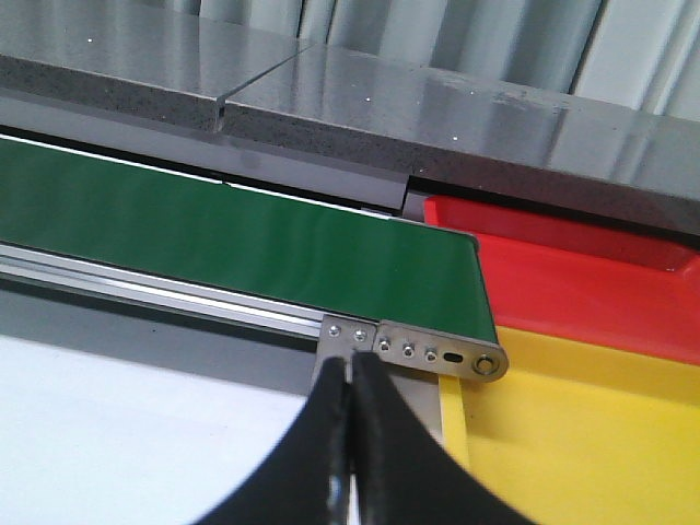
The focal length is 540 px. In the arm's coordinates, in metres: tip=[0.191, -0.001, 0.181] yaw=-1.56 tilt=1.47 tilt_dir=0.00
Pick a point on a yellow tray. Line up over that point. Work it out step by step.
Yellow tray: pixel (584, 436)
Where the gripper would land: below the image
Gap right in the image ≈ 0.181 m
Gap up in the image ≈ 0.181 m
Image right, in the arm's axes = (cos(yaw), sin(yaw)) = (cos(-1.56), sin(-1.56)) = (0.011, -1.000)
Image up, in the arm's axes = (-sin(yaw), cos(yaw)) = (1.000, 0.011)
Move = gap right * image right + gap up * image up = 0.181 * (0.011, -1.000) + 0.181 * (1.000, 0.011) = (0.183, -0.179) m
New position = tip + move = (0.191, -0.001) + (0.183, -0.179) = (0.374, -0.180) m
Distance to move = sqrt(0.183^2 + (-0.179)^2) = 0.256 m
Lined up to begin with (within 0.02 m)? 0.256 >= 0.02, so no
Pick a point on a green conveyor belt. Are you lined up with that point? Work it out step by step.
Green conveyor belt: pixel (142, 219)
Where the gripper would land: below the image
Gap right in the image ≈ -0.137 m
Gap up in the image ≈ 0.261 m
Image right, in the arm's axes = (cos(yaw), sin(yaw)) = (cos(-1.56), sin(-1.56)) = (0.011, -1.000)
Image up, in the arm's axes = (-sin(yaw), cos(yaw)) = (1.000, 0.011)
Move = gap right * image right + gap up * image up = -0.137 * (0.011, -1.000) + 0.261 * (1.000, 0.011) = (0.259, 0.140) m
New position = tip + move = (0.191, -0.001) + (0.259, 0.140) = (0.450, 0.139) m
Distance to move = sqrt(0.259^2 + 0.140^2) = 0.294 m
Lined up (within 0.02 m)? 0.294 >= 0.02, so no
